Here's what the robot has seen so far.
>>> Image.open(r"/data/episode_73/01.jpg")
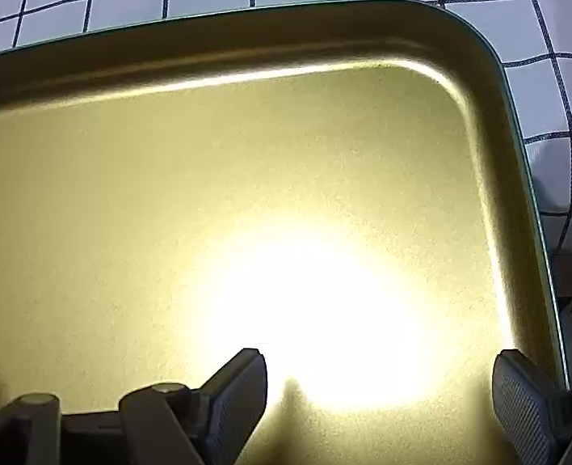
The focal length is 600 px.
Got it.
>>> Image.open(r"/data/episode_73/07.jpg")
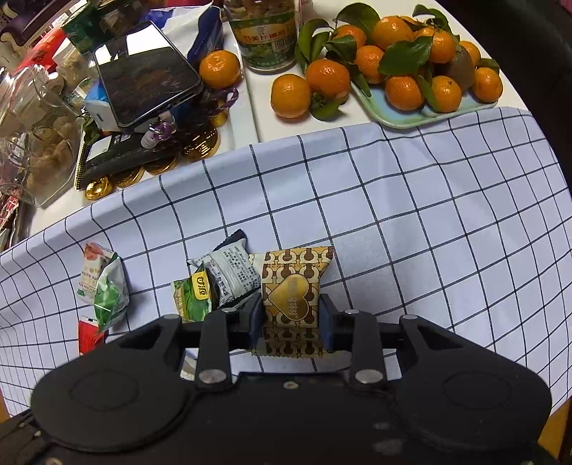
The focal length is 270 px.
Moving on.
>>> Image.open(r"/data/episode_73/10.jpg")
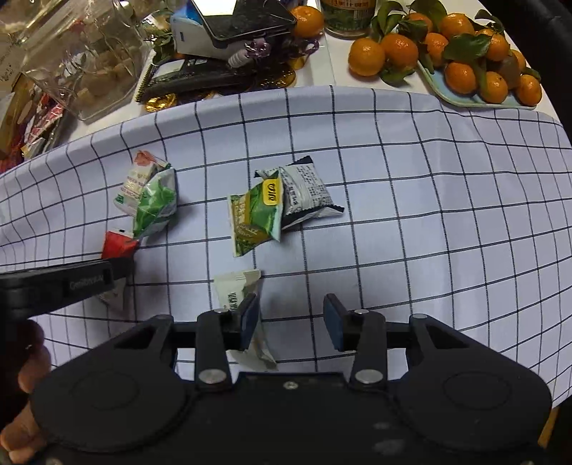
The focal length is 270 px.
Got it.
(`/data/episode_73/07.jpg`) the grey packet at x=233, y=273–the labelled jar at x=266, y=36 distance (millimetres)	212
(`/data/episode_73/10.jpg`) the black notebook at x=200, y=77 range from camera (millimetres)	221
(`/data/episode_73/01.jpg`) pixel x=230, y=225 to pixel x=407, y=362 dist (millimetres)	74
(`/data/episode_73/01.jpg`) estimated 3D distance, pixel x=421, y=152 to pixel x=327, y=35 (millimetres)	55
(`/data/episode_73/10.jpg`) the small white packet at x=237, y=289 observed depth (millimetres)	192
